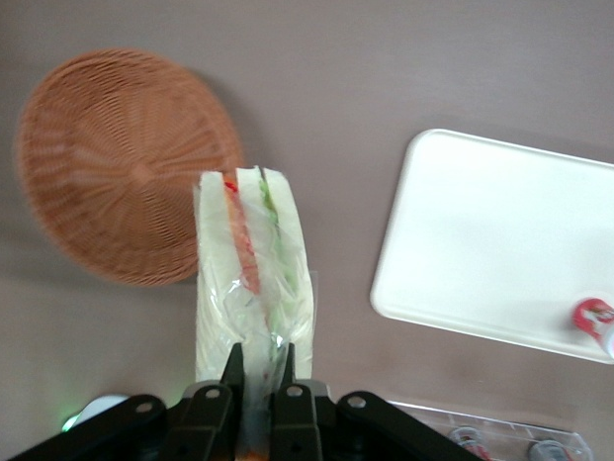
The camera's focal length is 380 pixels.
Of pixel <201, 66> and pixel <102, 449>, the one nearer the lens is pixel <102, 449>.
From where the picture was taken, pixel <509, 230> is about 51 cm away.
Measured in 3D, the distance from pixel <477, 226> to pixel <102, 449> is 50 cm.
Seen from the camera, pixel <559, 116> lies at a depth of 47 cm.
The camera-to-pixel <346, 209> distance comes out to 52 cm.
